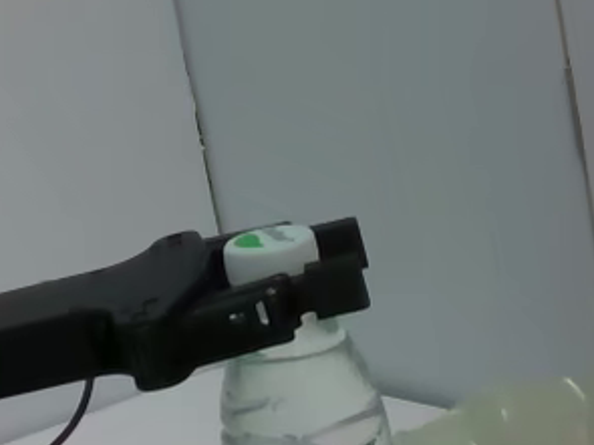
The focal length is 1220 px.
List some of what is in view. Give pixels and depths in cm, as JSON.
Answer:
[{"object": "pale green fruit plate", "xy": [500, 431], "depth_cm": 59.4}]

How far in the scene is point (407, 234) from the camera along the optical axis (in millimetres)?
777

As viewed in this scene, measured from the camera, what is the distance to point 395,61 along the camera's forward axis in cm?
74.1

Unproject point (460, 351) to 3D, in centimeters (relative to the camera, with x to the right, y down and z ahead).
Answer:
(10.1, 8.0, 76.5)

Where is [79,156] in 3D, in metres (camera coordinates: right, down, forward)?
(-0.162, -0.050, 0.902)

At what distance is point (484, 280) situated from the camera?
728 mm

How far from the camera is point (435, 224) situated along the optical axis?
2.460 feet

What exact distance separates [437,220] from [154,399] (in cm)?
29.4

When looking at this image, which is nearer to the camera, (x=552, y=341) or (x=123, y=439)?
(x=552, y=341)

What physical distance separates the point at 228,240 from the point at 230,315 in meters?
0.037

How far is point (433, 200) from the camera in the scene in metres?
0.746

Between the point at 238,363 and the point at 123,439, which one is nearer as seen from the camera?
the point at 238,363

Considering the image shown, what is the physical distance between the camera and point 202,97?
94.1 cm

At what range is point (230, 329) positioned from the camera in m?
0.417

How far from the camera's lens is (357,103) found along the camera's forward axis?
78.3 cm

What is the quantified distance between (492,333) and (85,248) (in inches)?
12.97

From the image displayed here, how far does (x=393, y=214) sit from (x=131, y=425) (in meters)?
0.248

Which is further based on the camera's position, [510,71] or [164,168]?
[164,168]
